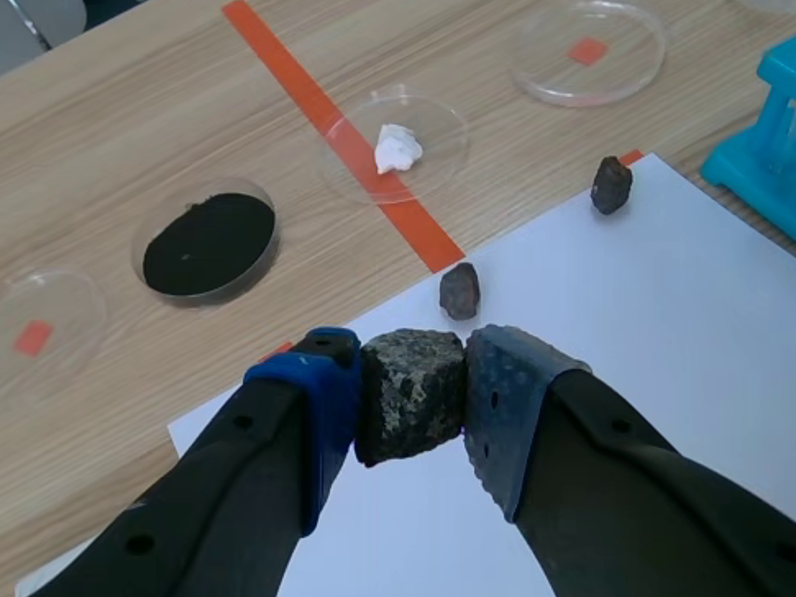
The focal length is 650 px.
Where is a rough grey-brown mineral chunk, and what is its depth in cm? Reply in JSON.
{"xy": [412, 399], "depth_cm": 13.9}
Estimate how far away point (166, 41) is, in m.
0.505
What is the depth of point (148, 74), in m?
0.487
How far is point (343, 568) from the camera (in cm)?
27.3
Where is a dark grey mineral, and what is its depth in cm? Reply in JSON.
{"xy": [609, 191], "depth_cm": 32.7}
